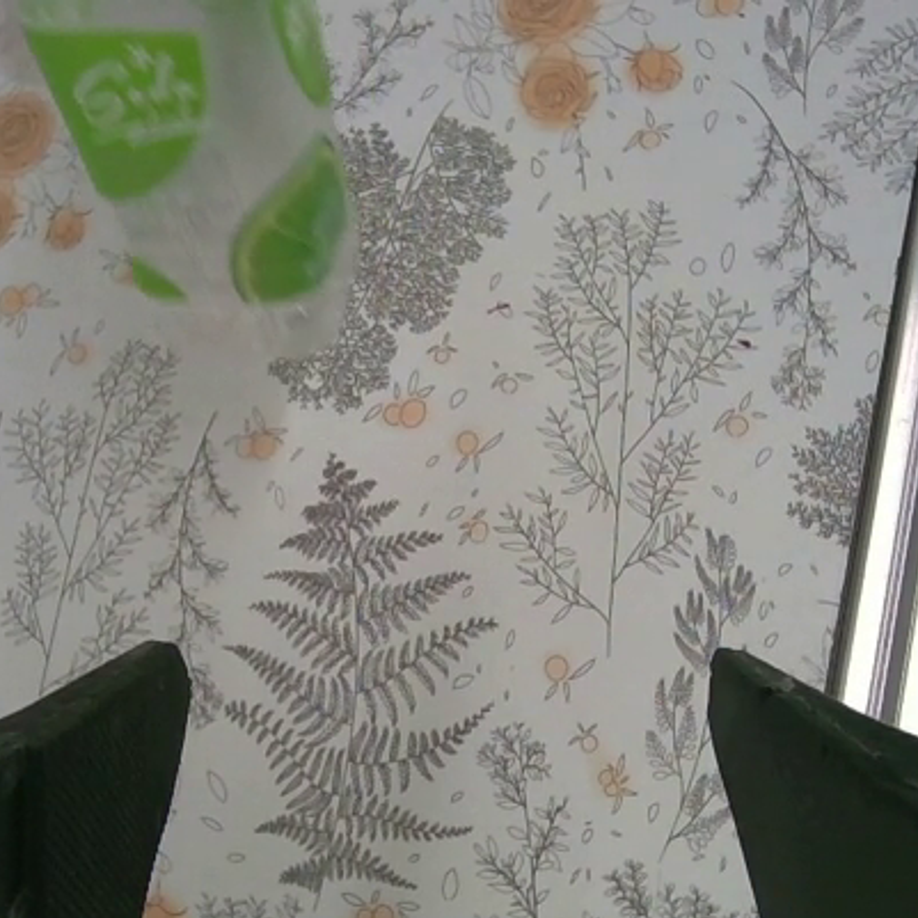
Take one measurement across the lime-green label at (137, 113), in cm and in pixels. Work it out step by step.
Actual size ≈ 3.2 cm
Edge pixels: (62, 113), (204, 113)
Size in the image = 204 - 62 = 142 px
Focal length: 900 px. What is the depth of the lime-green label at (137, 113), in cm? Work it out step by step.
Distance = focal length × actual size / size in the image = 900 × 3.2 / 142 = 20.3 cm
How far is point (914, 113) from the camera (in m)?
0.325
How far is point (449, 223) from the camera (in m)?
0.350
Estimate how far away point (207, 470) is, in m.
0.352
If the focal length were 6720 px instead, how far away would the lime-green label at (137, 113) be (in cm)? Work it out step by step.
Distance = focal length × actual size / size in the image = 6720 × 3.2 / 142 = 151.4 cm
